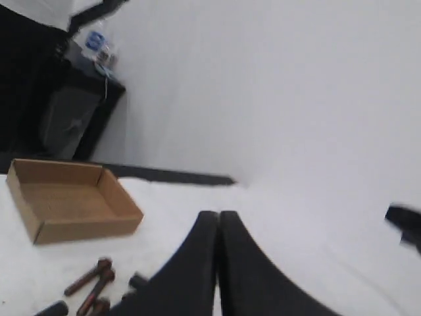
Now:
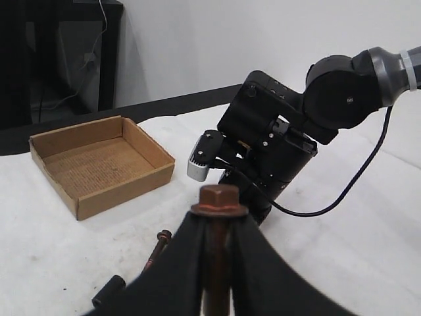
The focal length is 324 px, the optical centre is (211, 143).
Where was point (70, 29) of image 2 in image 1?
[67, 97]
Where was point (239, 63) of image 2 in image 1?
[216, 156]
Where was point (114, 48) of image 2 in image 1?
[103, 121]
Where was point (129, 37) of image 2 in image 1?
[122, 114]
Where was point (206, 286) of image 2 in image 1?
moved
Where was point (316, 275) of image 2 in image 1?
out of view
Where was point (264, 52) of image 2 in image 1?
[240, 151]
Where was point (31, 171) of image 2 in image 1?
[2, 190]
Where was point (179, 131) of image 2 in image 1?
[151, 195]
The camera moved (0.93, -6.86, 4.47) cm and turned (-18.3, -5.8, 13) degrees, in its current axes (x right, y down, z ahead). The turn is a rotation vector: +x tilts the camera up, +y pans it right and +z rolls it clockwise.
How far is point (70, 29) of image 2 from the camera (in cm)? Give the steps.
Match in image 1: (67, 97)
Lens distortion: small
With the camera's turn undone = (67, 97) rotated by (18.3, 5.8, -13) degrees = (76, 21)
Shift in y = 21 - 29 = -8 px, too small to triangulate
Depth by eye ~ 175.1 cm
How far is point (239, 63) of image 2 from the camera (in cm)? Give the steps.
Match in image 1: (216, 156)
Lens distortion: small
With the camera's turn undone = (216, 156) rotated by (18.3, 5.8, -13) degrees = (241, 45)
Shift in y = 45 - 63 = -18 px
Pixels from centre = 45 - 143 = -98 px
Depth = (focal length * move down - pixels from centre * move ahead) / shift = (324 * (-6.86) - (-98) * 4.47) / (-18) = (-2222.64 - (-438.06)) / (-18) = -1784.58 / (-18) = 99.1 cm
